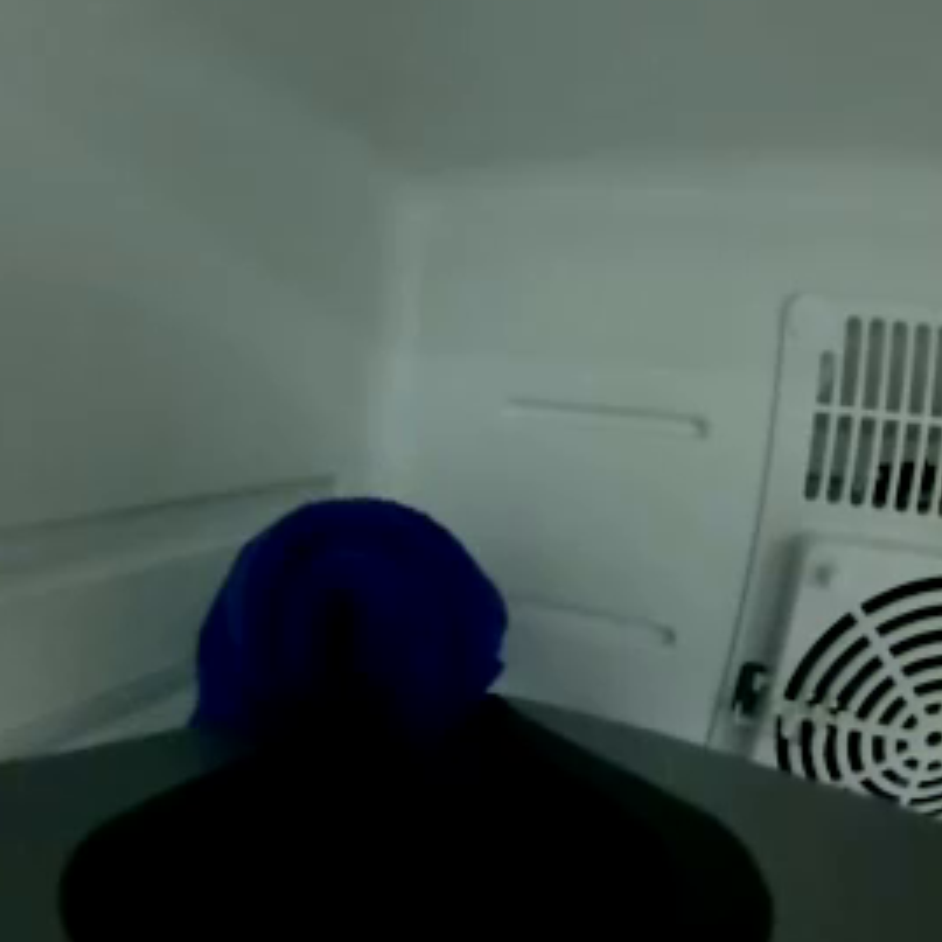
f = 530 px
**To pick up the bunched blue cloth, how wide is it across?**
0.043 meters

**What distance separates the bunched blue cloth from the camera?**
0.098 meters

